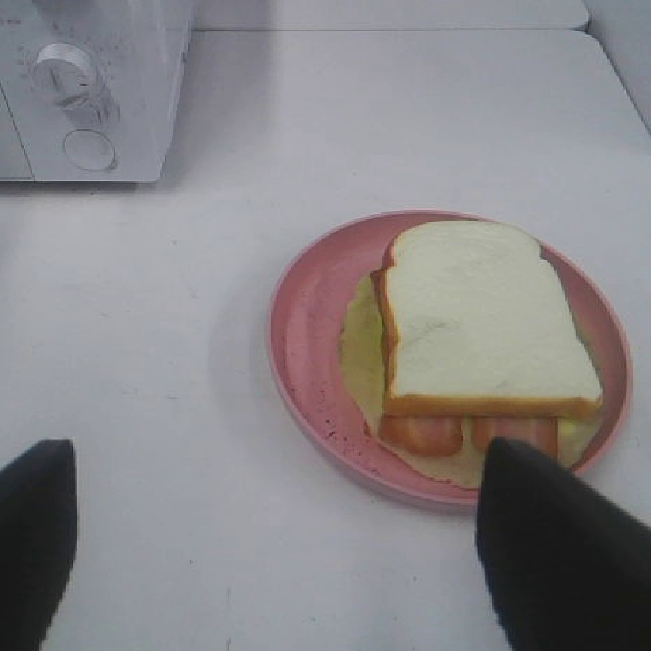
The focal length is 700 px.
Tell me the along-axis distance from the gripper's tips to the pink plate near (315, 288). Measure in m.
0.334 meters along the approach axis.
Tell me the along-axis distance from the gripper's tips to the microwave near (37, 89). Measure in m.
0.363 meters along the approach axis.
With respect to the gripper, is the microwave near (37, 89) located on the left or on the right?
Should be left.
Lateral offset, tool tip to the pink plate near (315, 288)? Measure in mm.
I'd say 31 millimeters right.
